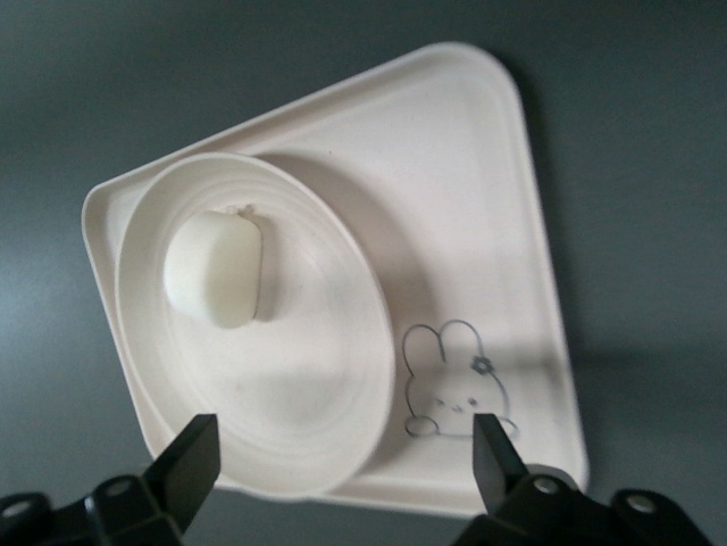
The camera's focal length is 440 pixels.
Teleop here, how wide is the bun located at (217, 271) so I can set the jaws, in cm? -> 5.2 cm
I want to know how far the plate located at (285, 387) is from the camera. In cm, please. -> 27.5 cm
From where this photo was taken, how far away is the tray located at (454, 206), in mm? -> 207 mm
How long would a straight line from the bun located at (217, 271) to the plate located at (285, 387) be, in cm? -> 8.7 cm
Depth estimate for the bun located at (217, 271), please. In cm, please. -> 23.6 cm
